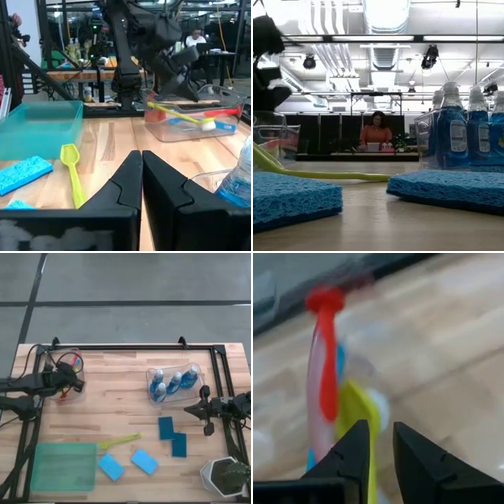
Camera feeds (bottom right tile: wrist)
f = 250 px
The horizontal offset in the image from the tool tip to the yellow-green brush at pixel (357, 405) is 1.2 cm to the left.
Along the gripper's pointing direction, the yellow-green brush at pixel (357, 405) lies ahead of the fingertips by 4.2 cm.
